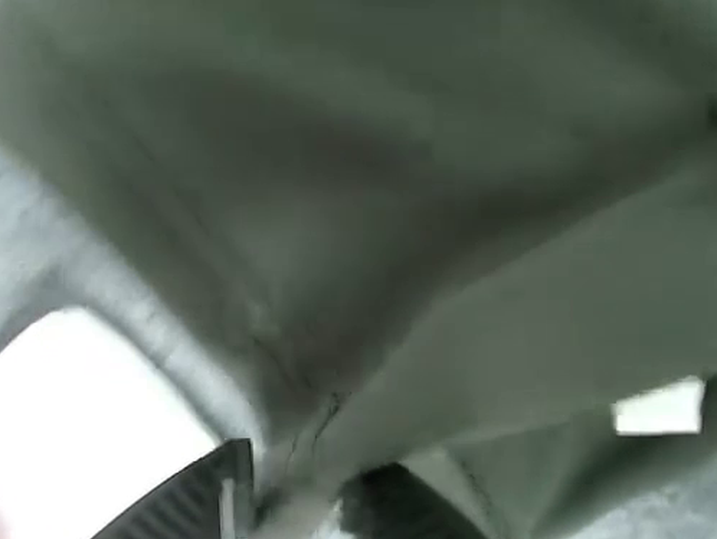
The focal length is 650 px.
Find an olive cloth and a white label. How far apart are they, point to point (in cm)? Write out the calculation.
Olive cloth: at (411, 218), depth ≈ 13.9 cm
White label: at (660, 407), depth ≈ 14.2 cm
Offset in the image plane ≈ 6.8 cm
Depth offset = 14.2 - 13.9 = 0.3 cm
Distance = sqrt(offset in the image plane^2 + depth offset^2) = sqrt(6.8^2 + 0.3^2) = 6.8 cm
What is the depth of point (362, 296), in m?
0.145
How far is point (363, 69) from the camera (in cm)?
12.8
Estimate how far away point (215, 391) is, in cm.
15.5
